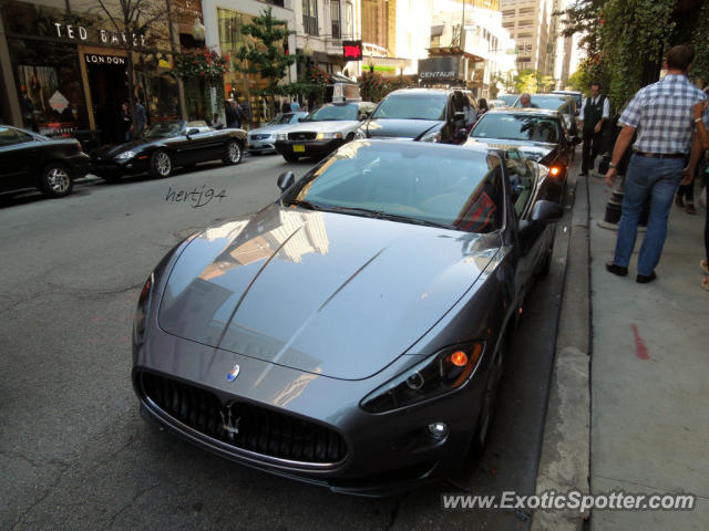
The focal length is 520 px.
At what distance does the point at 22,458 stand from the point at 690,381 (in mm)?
3971

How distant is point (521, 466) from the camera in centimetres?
273

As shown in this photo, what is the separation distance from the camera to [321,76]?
1137 inches

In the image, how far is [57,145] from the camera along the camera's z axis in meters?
10.4

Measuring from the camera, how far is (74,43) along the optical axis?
1752 centimetres

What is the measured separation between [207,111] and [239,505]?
23243 mm

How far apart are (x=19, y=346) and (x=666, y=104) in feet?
18.5

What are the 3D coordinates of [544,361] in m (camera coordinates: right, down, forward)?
(1.41, 0.71, 3.82)

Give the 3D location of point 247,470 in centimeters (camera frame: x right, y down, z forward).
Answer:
(-52, 100, 252)

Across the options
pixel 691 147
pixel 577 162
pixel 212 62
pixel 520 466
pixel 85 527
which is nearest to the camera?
pixel 85 527

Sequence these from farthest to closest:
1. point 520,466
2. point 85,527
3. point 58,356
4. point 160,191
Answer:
point 160,191, point 58,356, point 520,466, point 85,527

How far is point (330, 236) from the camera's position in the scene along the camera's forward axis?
3064mm

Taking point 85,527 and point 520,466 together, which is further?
point 520,466

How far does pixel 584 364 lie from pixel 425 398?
205cm

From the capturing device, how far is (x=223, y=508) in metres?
2.29

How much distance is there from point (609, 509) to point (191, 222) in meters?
6.64

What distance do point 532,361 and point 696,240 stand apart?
3988 millimetres

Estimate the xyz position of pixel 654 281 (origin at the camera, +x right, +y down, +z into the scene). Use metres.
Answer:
(2.95, 0.16, 5.08)

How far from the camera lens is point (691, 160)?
195 inches

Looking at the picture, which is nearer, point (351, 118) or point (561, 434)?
point (561, 434)

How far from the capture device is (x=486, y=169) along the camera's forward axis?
3744mm

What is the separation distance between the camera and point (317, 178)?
395cm

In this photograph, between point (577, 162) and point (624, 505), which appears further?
point (577, 162)
